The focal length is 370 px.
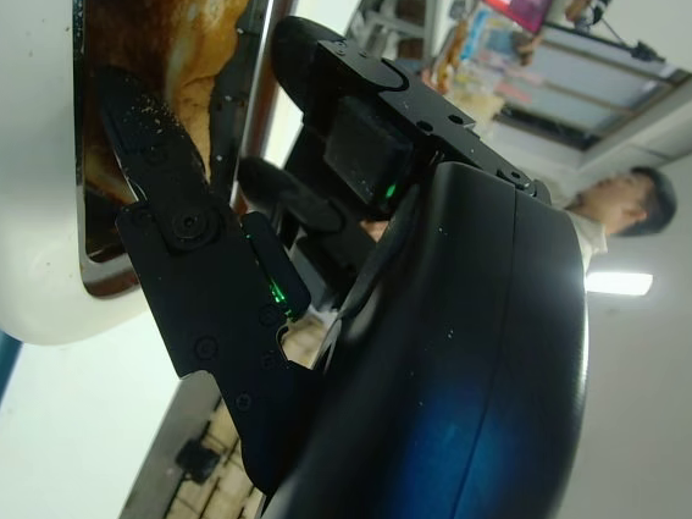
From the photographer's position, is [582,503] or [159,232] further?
[582,503]

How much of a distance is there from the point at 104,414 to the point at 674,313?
343.6 cm

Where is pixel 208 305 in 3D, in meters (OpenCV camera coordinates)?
(-0.027, 0.009, 0.071)

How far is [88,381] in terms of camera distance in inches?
14.40

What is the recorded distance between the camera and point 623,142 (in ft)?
11.249

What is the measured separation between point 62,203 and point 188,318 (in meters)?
0.048

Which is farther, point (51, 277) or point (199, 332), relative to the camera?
point (51, 277)

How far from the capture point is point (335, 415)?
0.059 meters

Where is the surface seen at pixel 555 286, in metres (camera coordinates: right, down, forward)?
(0.036, 0.005, 0.065)

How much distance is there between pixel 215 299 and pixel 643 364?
3.533 m

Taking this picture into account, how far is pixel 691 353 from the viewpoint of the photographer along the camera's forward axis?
2472 mm

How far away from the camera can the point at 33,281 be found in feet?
0.283

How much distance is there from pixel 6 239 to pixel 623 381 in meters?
3.619

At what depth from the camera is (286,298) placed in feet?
0.248

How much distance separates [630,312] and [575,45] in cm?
215.3

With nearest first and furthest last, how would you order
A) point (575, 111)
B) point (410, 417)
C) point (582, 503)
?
point (410, 417) → point (582, 503) → point (575, 111)

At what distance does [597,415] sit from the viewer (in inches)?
115.89

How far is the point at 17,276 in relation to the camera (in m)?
0.083

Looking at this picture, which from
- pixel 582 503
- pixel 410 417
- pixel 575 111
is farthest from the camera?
pixel 575 111

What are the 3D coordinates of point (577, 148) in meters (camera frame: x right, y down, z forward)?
(2.351, -1.132, 3.817)

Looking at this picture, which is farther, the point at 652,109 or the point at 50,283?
the point at 652,109

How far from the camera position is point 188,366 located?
6.7 centimetres

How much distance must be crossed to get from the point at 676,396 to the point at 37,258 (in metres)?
3.357
